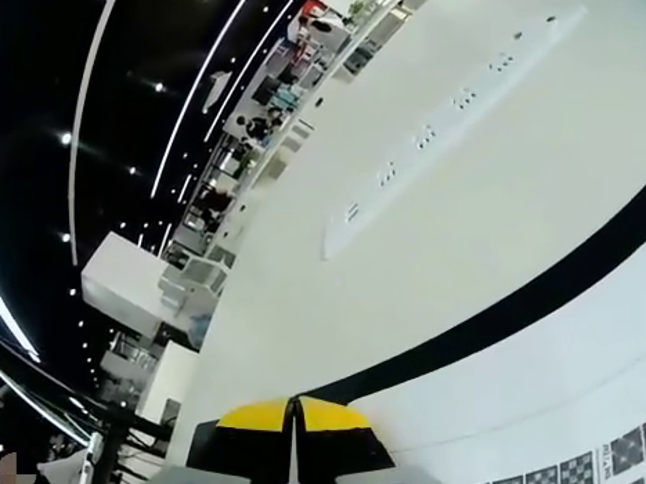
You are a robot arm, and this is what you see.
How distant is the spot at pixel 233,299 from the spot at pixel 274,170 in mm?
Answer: 2545 mm
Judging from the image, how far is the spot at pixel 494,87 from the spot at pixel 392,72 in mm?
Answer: 259 mm
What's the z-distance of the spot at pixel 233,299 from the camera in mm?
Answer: 453 mm
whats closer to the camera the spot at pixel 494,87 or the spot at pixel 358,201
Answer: The spot at pixel 494,87
